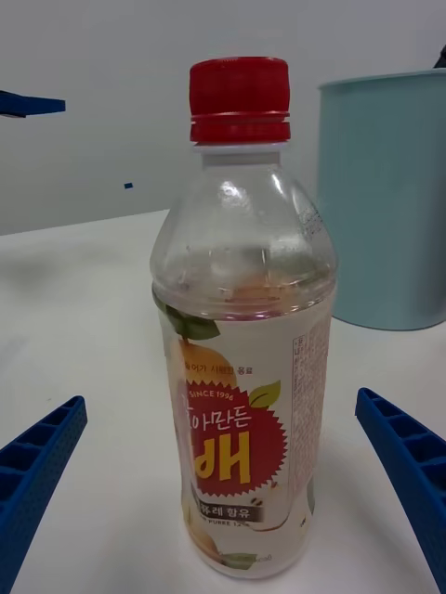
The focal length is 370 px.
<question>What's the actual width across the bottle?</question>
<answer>Approximately 60 millimeters.</answer>
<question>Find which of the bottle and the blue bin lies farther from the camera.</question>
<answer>The blue bin.</answer>
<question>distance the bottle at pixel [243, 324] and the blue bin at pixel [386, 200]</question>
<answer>Approximately 258 millimeters.</answer>
